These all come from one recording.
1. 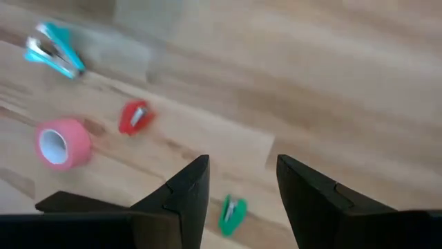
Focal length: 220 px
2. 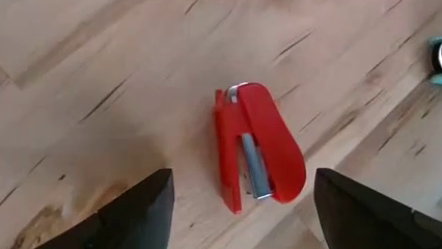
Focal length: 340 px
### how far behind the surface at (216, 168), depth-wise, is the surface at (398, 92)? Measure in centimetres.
Estimated 2.2 centimetres.

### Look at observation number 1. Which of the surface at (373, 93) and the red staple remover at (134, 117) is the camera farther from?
The red staple remover at (134, 117), I'd say.

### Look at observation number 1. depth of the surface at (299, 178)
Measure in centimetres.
8.0 centimetres from the camera.

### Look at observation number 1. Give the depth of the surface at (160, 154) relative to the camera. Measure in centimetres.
Maybe 25.6 centimetres.

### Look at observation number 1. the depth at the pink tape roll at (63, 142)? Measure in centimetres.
About 26.9 centimetres.

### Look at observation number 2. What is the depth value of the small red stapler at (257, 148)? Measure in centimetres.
The depth is 10.4 centimetres.

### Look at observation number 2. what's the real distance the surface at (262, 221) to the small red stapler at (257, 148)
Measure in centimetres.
It comes to 3.2 centimetres.

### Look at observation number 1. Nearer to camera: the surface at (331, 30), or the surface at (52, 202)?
It's the surface at (331, 30).

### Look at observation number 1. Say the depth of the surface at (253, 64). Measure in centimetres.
20.5 centimetres, roughly.

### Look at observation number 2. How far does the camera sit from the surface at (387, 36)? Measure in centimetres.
13.6 centimetres or so.

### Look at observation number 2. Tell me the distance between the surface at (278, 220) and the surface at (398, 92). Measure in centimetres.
Straight line: 7.2 centimetres.

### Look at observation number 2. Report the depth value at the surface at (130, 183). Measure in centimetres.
Estimated at 10.8 centimetres.

